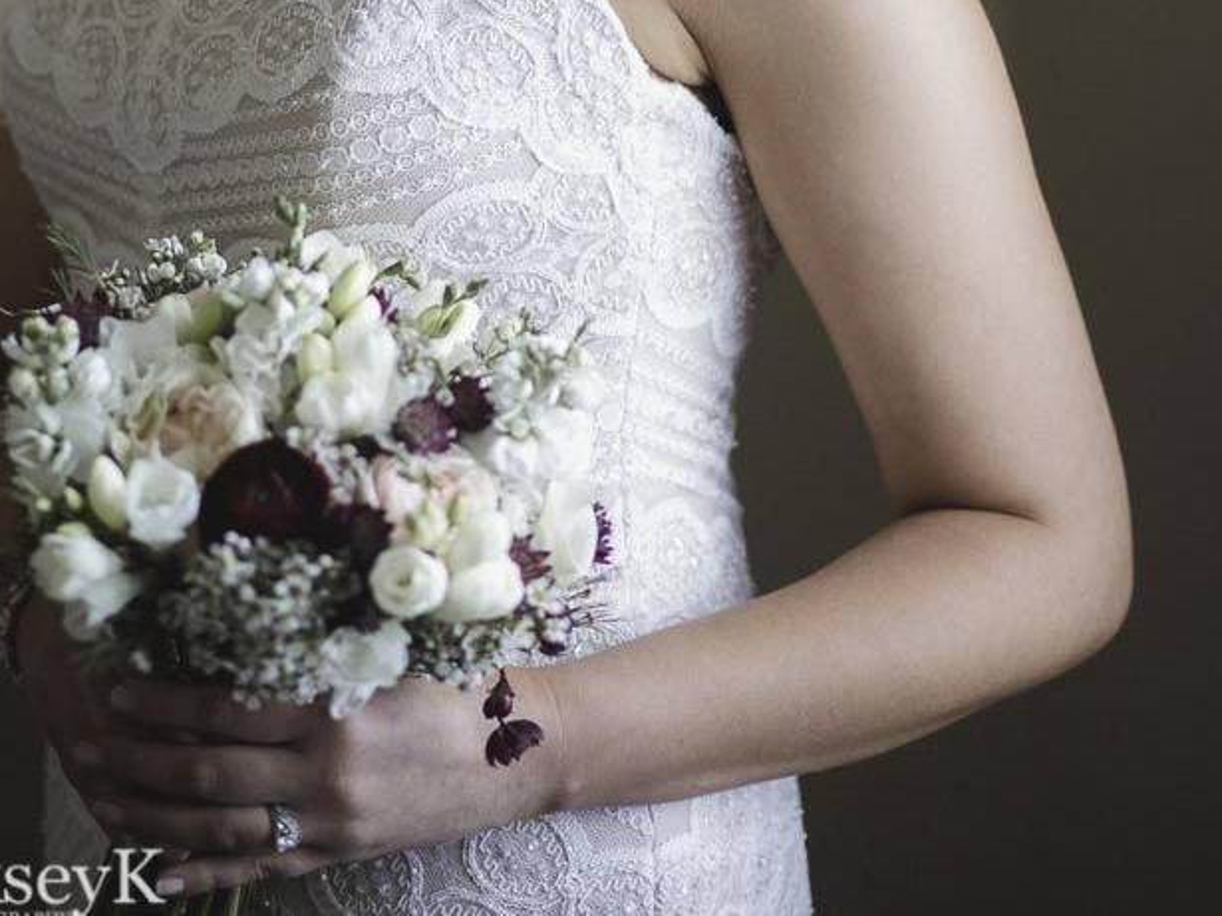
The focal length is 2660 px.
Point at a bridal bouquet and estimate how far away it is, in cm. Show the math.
Pixel: (303, 475)
Opposite edges: (4, 392), (607, 553)
Size in pixels = sqrt((607 - 4)**2 + (553 - 392)**2) = 624 px
Real size ~ 22.5 cm
Distance = focal length * real size / size in pixels = 2660 * 22.5 / 624 = 95.9 cm
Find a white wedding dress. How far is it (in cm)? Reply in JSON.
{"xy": [456, 181], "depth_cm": 118.9}
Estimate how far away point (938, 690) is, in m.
1.158
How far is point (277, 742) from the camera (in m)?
1.057
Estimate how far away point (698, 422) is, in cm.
126.2
